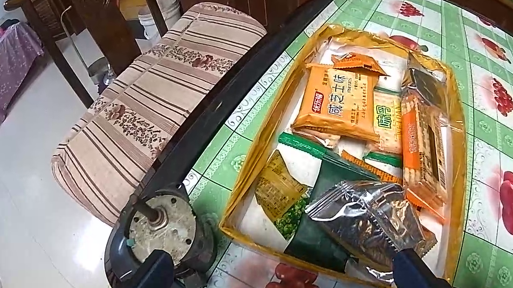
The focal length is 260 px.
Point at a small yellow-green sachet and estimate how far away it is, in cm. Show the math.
Pixel: (279, 189)
Edges: (263, 210), (298, 182)
Apparent size = sqrt((298 - 263)**2 + (210 - 182)**2) = 45 px
True size ~ 3.7 cm
Distance = focal length * true size / apparent size = 260 * 3.7 / 45 = 21.4 cm
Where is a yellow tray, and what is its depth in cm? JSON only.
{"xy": [458, 135], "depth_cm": 22.8}
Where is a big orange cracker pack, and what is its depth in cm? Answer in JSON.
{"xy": [340, 105], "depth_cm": 23.3}
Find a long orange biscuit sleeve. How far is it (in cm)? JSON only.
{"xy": [424, 152], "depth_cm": 20.1}
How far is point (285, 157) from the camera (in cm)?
24.8
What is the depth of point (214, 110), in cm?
27.9
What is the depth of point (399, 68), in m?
0.311
